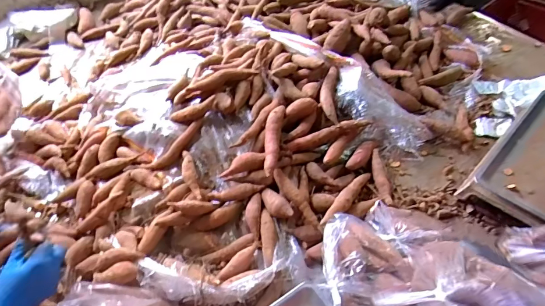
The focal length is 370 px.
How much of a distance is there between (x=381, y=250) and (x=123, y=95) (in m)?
0.837

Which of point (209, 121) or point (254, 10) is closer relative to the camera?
point (209, 121)

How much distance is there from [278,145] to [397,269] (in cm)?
33.2

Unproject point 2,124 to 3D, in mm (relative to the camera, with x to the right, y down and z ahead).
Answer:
(-661, -69, 919)

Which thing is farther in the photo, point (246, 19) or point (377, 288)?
point (246, 19)

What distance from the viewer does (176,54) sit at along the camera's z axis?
107.6cm

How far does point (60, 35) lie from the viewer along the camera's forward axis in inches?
49.99

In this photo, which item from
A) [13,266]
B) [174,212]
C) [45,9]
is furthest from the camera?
[45,9]

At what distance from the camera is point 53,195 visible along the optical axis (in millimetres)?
881

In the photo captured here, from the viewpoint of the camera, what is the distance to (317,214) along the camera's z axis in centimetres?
77.4

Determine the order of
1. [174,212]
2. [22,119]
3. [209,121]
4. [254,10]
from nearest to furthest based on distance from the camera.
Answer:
[174,212] < [209,121] < [22,119] < [254,10]

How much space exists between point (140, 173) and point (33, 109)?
0.470 metres

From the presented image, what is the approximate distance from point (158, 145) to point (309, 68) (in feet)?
1.329

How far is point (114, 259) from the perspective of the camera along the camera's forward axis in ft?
2.202

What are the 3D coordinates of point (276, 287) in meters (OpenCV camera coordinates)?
(0.008, 0.246, 0.685)

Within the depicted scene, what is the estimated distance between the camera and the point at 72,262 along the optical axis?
718 mm

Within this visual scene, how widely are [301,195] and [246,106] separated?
24.8cm

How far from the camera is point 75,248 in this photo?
2.433ft

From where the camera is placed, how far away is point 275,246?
70.9 cm

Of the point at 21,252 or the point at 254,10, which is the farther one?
the point at 254,10

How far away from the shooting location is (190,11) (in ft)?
4.061

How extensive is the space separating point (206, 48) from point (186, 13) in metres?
0.230

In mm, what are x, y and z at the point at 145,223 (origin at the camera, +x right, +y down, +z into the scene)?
(-258, 142, 759)
